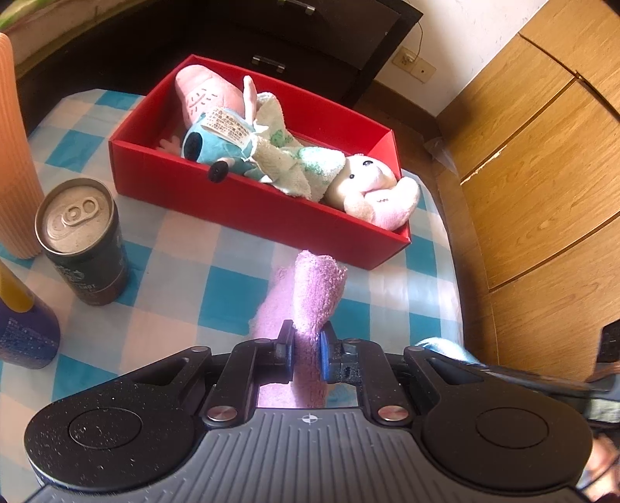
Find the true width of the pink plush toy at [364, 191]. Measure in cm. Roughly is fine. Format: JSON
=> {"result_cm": 8}
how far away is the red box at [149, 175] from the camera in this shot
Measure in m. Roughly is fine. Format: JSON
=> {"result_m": 0.21}
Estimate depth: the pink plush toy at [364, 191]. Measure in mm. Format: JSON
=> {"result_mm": 263}
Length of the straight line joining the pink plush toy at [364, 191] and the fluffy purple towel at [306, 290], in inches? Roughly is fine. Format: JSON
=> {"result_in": 6}
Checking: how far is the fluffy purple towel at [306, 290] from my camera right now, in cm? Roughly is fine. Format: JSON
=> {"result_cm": 14}
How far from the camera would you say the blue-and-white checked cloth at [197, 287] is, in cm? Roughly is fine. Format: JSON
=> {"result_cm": 23}
